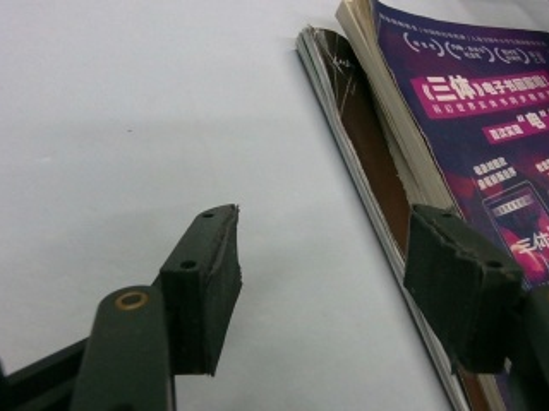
Looking at this photo, is point (48, 374) or point (429, 375) farther from where the picture was taken?
point (429, 375)
Order point (155, 149) and point (506, 120) by distance to the camera: which is closest?
point (155, 149)
depth from camera for point (168, 40)
A rough figure will do.
roughly 18 cm
What's the 3D distance point (366, 59) to point (343, 281)? A rough figure will do.
roughly 11 cm
Now find how far point (48, 374) is from point (506, 120). A rough figure will do.
roughly 22 cm
Give me the range from the camera to point (343, 281). A rough figure will do.
roughly 14 cm
Checking: how far is point (366, 59) from my camera right now? A rough figure will do.
roughly 18 cm
